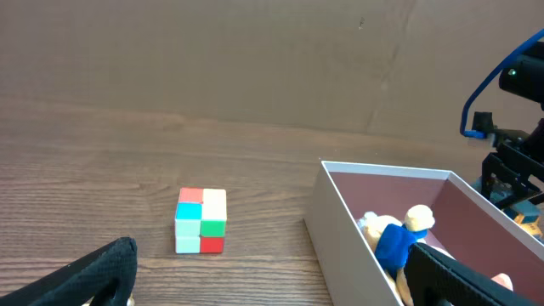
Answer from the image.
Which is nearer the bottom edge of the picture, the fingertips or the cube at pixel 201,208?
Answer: The fingertips are closer to the bottom edge than the cube at pixel 201,208.
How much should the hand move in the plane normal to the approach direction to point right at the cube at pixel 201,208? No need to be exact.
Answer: The in-plane displacement from the gripper axis to the cube at pixel 201,208 amounts to 3 inches to the left and 4 inches down.
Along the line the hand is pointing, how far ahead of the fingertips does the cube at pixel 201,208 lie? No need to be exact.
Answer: Looks like 6 inches.
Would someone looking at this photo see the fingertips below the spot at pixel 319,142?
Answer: Yes.
